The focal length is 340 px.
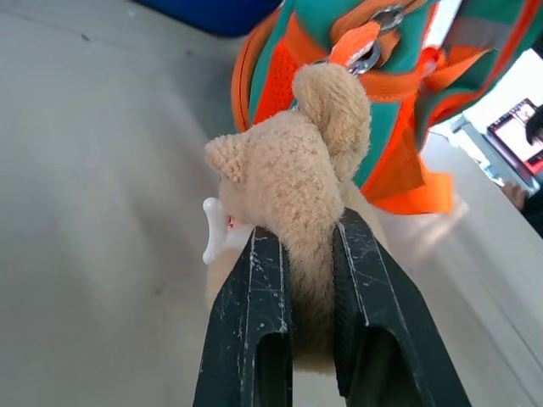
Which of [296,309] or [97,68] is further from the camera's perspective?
[97,68]

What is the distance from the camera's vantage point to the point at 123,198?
0.464 ft

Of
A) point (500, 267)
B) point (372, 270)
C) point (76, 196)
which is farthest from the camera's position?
point (500, 267)

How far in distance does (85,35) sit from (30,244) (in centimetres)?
14.5

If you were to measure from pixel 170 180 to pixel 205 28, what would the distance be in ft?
0.649

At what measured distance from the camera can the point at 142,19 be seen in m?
0.247

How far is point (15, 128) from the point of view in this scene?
0.430ft

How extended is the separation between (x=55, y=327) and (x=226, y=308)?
0.071m

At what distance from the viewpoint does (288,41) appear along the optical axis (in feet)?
0.528

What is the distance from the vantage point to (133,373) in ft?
0.346

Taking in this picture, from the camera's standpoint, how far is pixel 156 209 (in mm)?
148

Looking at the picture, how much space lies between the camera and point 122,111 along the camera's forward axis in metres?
0.172

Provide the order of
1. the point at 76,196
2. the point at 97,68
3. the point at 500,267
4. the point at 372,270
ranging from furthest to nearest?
the point at 500,267
the point at 97,68
the point at 76,196
the point at 372,270

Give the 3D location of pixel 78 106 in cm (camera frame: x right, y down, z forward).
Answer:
(-9.2, -4.6, 15.7)

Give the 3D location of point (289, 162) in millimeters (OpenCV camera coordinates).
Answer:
(4, -10, 84)

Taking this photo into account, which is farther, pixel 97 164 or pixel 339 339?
pixel 97 164

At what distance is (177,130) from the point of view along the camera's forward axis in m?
0.188

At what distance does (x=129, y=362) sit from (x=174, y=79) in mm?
177

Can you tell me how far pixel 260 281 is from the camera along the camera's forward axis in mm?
64

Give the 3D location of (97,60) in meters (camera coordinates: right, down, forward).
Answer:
(-0.099, -0.082, 0.188)

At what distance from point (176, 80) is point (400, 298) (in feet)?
0.677

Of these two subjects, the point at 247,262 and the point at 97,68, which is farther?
the point at 97,68
